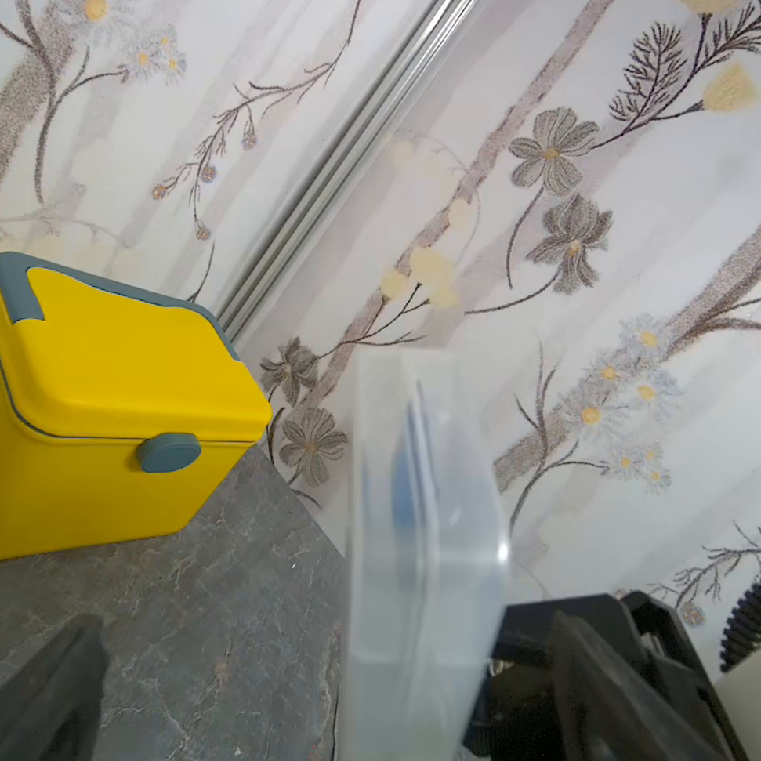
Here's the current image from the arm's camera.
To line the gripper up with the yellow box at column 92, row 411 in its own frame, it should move 6 in to the left and 4 in down.
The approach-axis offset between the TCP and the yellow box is 8 in.
